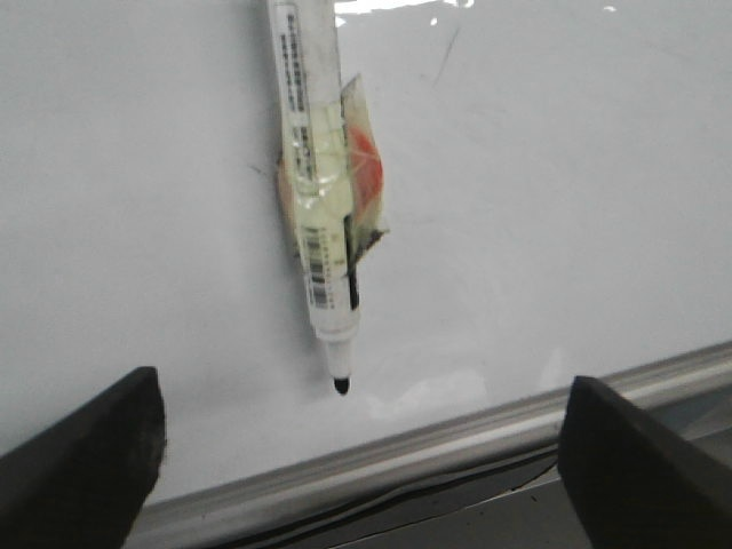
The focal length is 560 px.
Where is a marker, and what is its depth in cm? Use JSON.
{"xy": [303, 23], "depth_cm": 12.7}
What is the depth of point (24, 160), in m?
0.147
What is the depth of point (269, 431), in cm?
19.1
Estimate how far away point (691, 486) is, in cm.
7.6
